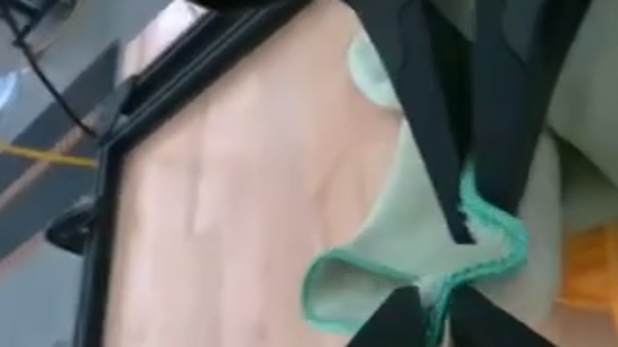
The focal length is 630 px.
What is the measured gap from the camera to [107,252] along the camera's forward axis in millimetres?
604

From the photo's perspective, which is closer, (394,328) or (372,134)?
(394,328)

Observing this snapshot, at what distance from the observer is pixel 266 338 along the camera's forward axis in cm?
40.4

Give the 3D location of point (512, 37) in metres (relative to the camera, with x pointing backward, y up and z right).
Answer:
(-0.118, 0.026, 0.039)

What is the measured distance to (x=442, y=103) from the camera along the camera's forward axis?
0.417ft

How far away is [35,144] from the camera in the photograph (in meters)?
3.66

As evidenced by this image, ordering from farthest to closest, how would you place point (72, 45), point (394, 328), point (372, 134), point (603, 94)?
point (72, 45)
point (372, 134)
point (603, 94)
point (394, 328)

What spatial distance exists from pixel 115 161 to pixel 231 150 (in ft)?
0.62

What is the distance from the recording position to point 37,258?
3.01 metres

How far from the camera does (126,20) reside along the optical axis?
3.46 m

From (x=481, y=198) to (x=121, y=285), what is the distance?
497 millimetres

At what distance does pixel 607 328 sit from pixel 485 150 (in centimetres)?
17.2

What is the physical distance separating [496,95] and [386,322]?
56 millimetres

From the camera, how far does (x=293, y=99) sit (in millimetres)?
487

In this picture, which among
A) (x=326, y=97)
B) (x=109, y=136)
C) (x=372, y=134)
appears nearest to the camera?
(x=372, y=134)

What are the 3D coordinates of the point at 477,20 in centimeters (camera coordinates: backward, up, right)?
(-12.2, 3.0, 3.3)

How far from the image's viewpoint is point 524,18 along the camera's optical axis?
117 millimetres

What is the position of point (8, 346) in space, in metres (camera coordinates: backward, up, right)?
(-2.863, -0.762, -1.310)

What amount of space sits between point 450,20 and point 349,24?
33.9cm

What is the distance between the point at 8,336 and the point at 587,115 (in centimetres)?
313.0

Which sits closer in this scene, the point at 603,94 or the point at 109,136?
the point at 603,94

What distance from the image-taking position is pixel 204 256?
19.39 inches

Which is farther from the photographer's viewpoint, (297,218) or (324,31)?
(324,31)
